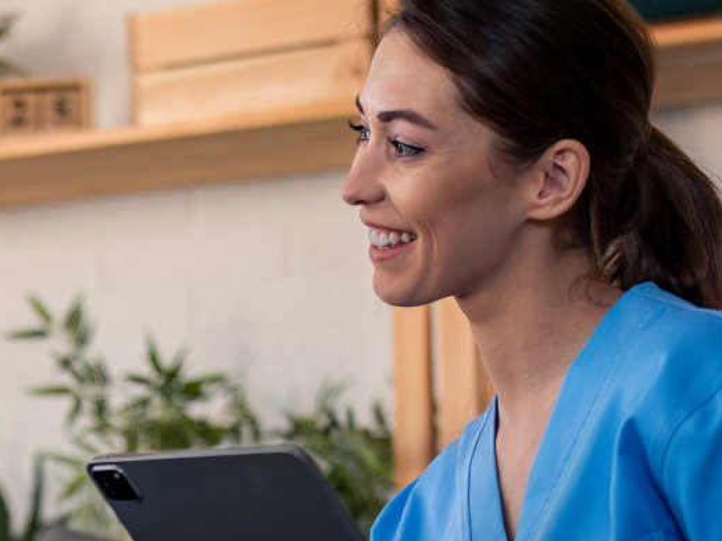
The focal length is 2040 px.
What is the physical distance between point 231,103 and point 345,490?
22.3 inches

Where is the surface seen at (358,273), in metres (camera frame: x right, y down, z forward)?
(0.00, 0.01, 3.16)

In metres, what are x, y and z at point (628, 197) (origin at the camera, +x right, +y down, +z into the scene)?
(0.19, -0.05, 1.53)

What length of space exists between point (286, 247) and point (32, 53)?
1.80 feet

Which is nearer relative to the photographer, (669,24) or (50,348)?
(669,24)

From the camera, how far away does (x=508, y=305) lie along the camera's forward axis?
1.53m

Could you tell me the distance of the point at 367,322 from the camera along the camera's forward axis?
10.4 feet

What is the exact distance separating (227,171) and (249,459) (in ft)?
6.49

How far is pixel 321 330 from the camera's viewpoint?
3180mm

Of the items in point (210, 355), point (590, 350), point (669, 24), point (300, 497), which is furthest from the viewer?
point (210, 355)

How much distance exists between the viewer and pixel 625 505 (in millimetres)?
1343

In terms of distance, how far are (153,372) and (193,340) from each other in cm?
9

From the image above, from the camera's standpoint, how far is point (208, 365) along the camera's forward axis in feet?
10.6

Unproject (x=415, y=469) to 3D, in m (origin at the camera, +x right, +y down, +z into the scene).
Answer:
(0.07, 0.27, 2.77)

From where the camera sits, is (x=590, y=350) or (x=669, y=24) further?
(x=669, y=24)

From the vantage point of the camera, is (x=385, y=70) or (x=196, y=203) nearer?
(x=385, y=70)

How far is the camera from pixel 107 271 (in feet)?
10.8

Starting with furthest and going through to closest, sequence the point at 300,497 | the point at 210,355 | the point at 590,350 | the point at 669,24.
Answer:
the point at 210,355
the point at 669,24
the point at 590,350
the point at 300,497

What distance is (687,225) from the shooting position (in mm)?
1566

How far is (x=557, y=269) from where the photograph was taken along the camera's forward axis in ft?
5.03

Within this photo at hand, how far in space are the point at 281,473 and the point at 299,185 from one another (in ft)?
6.69

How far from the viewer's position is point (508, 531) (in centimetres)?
152

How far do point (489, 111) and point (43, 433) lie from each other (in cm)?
195
